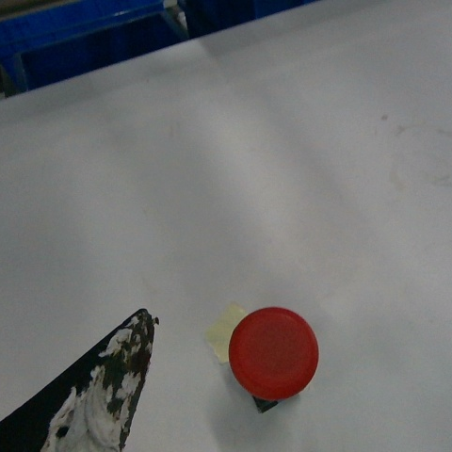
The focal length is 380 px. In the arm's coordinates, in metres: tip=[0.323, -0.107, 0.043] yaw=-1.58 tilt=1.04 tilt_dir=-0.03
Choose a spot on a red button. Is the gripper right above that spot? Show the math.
Red button: at (272, 352)
Going straight down, the gripper lands at: (298, 366)
Gap right in the image ~ -0.010 m
Gap up in the image ~ 0.006 m
Image right, in the arm's axes = (cos(yaw), sin(yaw)) = (cos(-1.58), sin(-1.58)) = (-0.009, -1.000)
Image up, in the arm's axes = (-sin(yaw), cos(yaw)) = (1.000, -0.009)
Move = gap right * image right + gap up * image up = -0.010 * (-0.009, -1.000) + 0.006 * (1.000, -0.009) = (0.006, 0.010) m
New position = tip + move = (0.323, -0.107) + (0.006, 0.010) = (0.329, -0.097) m
Distance to move = sqrt(0.006**2 + 0.010**2) = 0.012 m
Lined up (within 0.02 m)? 0.012 < 0.02, so yes
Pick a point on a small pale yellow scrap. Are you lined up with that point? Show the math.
Small pale yellow scrap: at (220, 330)
Going straight down, the gripper lands at: (298, 366)
Gap right in the image ~ -0.041 m
Gap up in the image ~ 0.035 m
Image right, in the arm's axes = (cos(yaw), sin(yaw)) = (cos(-1.58), sin(-1.58)) = (-0.009, -1.000)
Image up, in the arm's axes = (-sin(yaw), cos(yaw)) = (1.000, -0.009)
Move = gap right * image right + gap up * image up = -0.041 * (-0.009, -1.000) + 0.035 * (1.000, -0.009) = (0.035, 0.041) m
New position = tip + move = (0.323, -0.107) + (0.035, 0.041) = (0.358, -0.066) m
Distance to move = sqrt(0.035**2 + 0.041**2) = 0.054 m
Lined up (within 0.02 m)? 0.054 >= 0.02, so no
